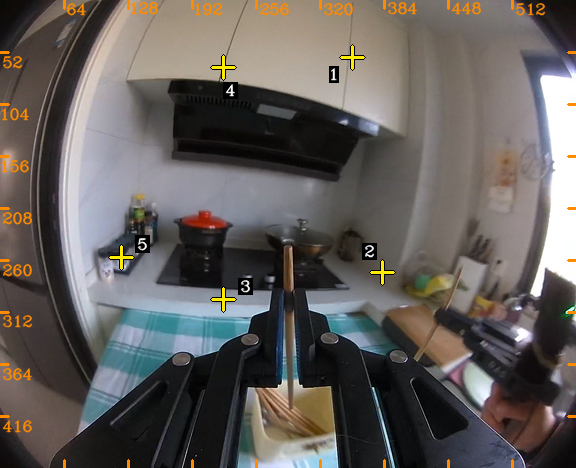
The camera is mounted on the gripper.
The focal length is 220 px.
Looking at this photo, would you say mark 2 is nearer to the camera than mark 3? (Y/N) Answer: N
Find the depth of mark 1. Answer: roughly 725 mm
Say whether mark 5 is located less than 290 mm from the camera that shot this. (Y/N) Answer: N
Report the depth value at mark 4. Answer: roughly 621 mm
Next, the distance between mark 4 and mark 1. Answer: roughly 571 mm
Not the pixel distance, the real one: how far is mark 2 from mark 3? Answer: roughly 793 mm
